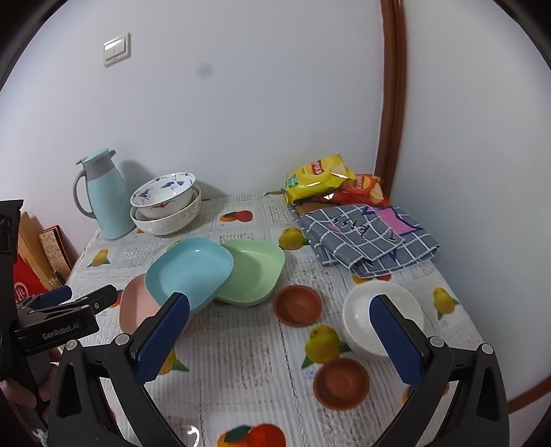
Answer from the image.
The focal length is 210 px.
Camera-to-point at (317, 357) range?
10.1 inches from the camera.
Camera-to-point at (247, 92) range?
18.3 inches from the camera.
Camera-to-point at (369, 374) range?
9.0 inches from the camera.
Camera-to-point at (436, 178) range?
17.7 inches from the camera.
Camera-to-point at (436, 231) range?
19.2 inches from the camera.
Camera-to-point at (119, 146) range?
17.7 inches from the camera.
